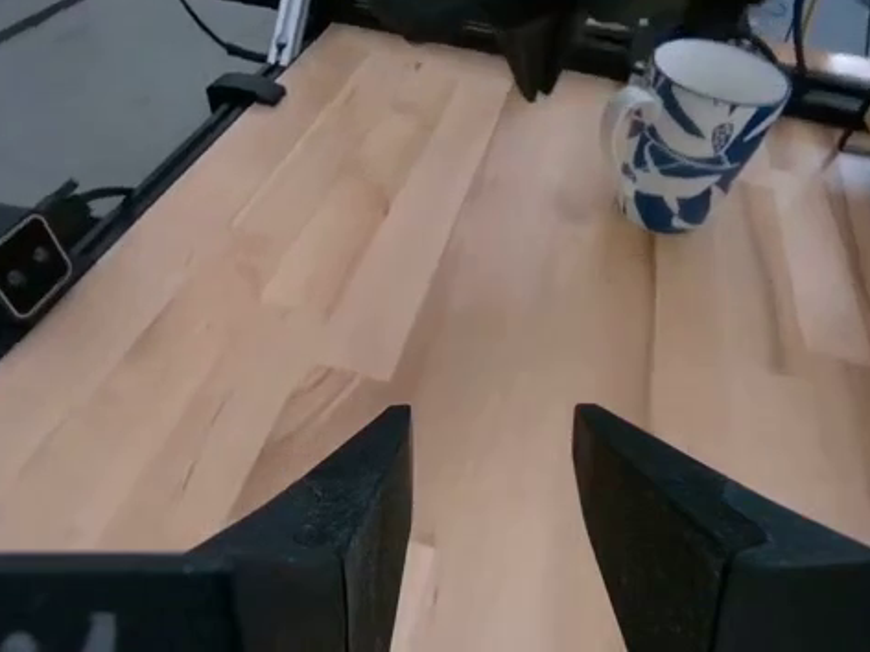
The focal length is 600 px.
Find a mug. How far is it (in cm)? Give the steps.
Position in the image: (682, 128)
Endpoints: (625, 87), (740, 169)
Span in pixels = √((740 - 625)² + (169 - 87)²) = 141 px
Physical span ≈ 9.0 cm
Depth = focal length × physical span / span in pixels = 600 × 9.0 / 141 = 38.3 cm
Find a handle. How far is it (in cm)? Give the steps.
Position in the image: (634, 100)
Endpoints: (606, 150), (645, 89)
Span in pixels = √((645 - 606)² + (150 - 89)²) = 72 px
Physical span ≈ 4.9 cm
Depth = focal length × physical span / span in pixels = 600 × 4.9 / 72 = 40.8 cm
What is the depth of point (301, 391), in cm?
31.1
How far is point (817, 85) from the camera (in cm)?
56.6
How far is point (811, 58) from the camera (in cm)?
62.8
